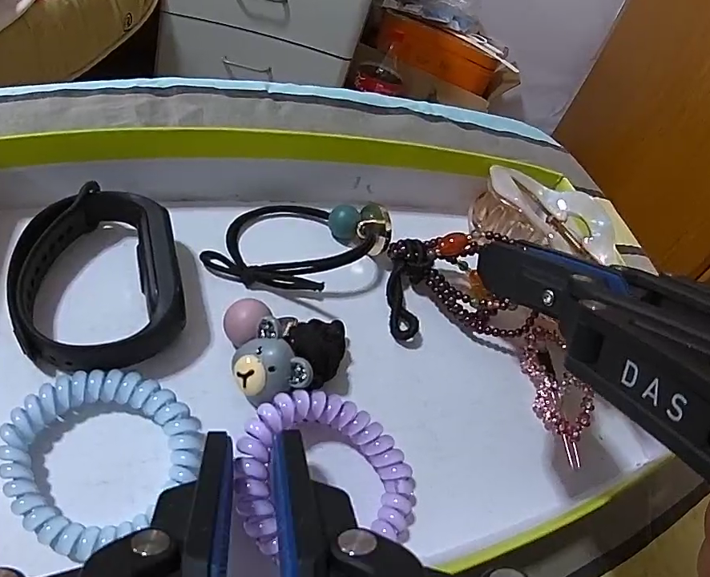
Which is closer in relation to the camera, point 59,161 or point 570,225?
point 59,161

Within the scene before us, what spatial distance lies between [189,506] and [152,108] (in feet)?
0.63

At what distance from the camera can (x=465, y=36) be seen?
3.506 feet

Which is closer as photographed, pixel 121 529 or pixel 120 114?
pixel 121 529

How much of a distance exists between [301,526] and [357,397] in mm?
76

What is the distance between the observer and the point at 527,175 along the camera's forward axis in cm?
23.5

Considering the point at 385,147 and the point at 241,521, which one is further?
the point at 385,147

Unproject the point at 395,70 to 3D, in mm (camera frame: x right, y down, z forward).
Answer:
(104, -465, 990)

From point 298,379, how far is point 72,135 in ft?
0.36

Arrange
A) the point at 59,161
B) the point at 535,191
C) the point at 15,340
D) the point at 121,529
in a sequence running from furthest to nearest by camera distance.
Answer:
the point at 535,191
the point at 59,161
the point at 15,340
the point at 121,529

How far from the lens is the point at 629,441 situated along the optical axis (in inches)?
7.50

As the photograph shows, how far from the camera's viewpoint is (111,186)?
15.9cm

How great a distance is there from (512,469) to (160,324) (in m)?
0.12

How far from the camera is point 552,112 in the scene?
1.31m

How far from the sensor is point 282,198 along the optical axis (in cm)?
19.4

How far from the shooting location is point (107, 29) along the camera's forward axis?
666 millimetres

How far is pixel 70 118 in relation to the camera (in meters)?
0.19

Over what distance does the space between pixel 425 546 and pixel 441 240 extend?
4.47 inches

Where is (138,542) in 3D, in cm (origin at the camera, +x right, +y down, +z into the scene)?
(-3.5, 4.3, 6.9)

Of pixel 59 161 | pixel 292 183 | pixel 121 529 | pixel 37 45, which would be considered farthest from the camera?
pixel 37 45

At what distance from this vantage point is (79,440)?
0.365 feet

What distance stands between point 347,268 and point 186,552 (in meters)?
0.13

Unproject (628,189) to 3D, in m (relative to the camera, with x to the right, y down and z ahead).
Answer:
(0.573, -0.205, 0.892)
